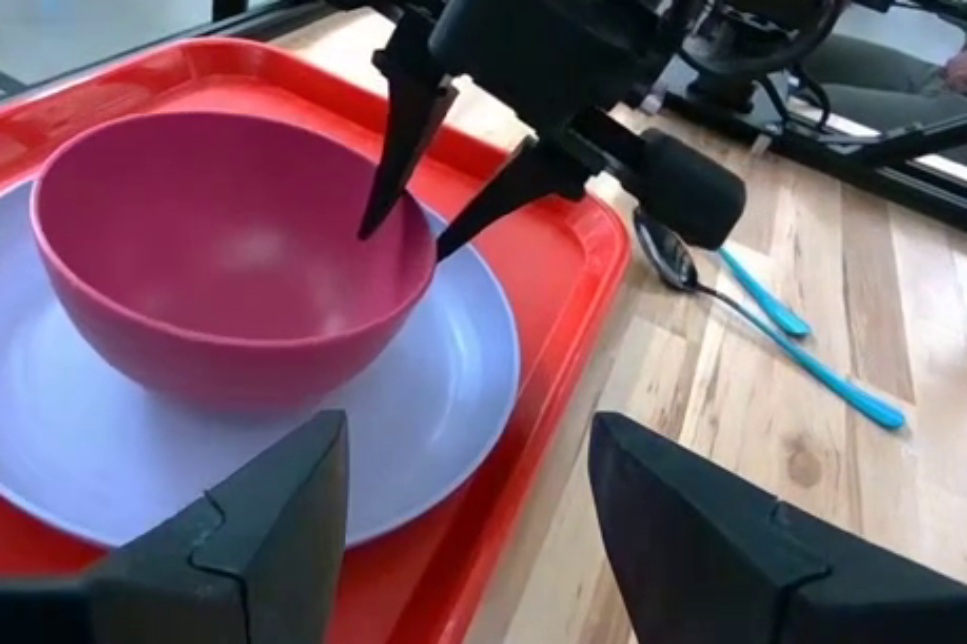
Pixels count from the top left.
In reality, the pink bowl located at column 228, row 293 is 14 centimetres wide.
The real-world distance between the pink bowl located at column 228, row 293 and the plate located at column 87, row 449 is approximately 9 centimetres.
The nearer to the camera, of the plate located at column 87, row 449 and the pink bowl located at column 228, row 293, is the plate.
